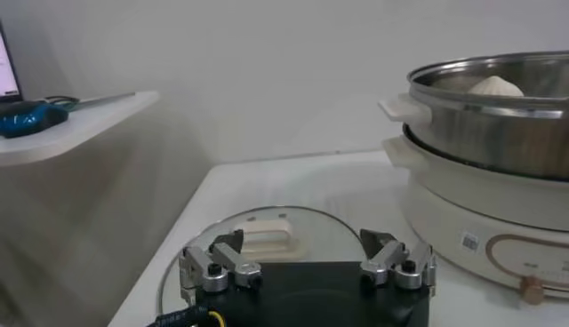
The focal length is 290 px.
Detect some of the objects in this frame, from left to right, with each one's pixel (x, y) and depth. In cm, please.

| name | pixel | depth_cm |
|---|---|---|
| blue computer mouse | [22, 118] | 36.6 |
| glass pot lid | [283, 233] | 38.5 |
| white electric cooker | [511, 231] | 29.2 |
| metal steamer pot | [528, 136] | 25.0 |

